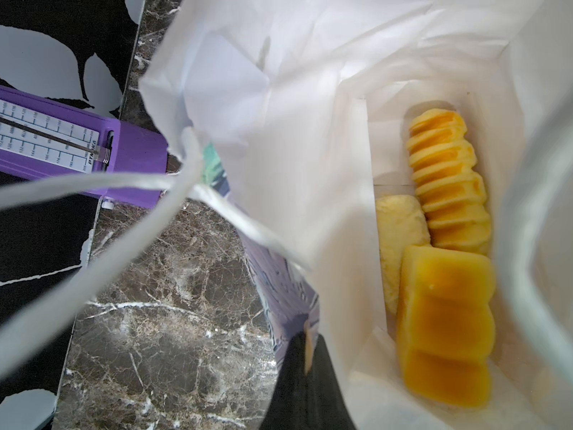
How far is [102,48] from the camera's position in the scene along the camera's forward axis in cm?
37.4

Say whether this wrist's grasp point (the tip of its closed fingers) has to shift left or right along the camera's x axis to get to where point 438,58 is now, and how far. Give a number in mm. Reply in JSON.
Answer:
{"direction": "right", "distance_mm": 84}

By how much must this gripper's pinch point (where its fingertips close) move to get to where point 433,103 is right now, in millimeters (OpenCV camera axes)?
(106, -127, 79)

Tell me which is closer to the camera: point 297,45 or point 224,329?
point 297,45

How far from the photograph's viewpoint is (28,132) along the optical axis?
0.219 m

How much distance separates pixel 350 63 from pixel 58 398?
49.7cm

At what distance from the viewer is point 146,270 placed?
329 mm

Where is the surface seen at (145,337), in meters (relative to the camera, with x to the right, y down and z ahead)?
(-0.178, 0.145, 0.322)

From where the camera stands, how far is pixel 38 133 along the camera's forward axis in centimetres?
21.6

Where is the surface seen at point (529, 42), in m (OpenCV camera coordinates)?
(0.104, -0.069, 0.095)

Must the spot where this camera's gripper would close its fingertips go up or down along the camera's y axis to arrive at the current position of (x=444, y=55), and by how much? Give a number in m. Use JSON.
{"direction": "up", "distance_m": 0.133}

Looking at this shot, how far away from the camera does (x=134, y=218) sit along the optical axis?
0.339 meters

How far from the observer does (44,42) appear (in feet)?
1.015

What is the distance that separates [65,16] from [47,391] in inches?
19.45

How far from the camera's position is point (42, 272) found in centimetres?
35.3

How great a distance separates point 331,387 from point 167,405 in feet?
1.101

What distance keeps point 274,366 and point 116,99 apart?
45.0 centimetres

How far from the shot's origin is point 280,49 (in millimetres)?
94

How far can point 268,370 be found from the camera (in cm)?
28.9

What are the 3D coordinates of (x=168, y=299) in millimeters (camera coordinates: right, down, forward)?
(-150, 100, 320)

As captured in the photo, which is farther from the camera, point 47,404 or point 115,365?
point 47,404

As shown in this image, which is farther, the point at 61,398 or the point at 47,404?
the point at 47,404

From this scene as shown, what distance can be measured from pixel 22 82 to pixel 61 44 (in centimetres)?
7.2

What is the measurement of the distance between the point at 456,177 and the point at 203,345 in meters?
0.315

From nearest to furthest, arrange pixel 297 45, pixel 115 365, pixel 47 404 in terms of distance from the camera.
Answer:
1. pixel 297 45
2. pixel 115 365
3. pixel 47 404

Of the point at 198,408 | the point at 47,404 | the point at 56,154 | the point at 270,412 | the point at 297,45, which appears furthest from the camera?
the point at 47,404

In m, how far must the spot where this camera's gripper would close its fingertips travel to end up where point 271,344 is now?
0.215
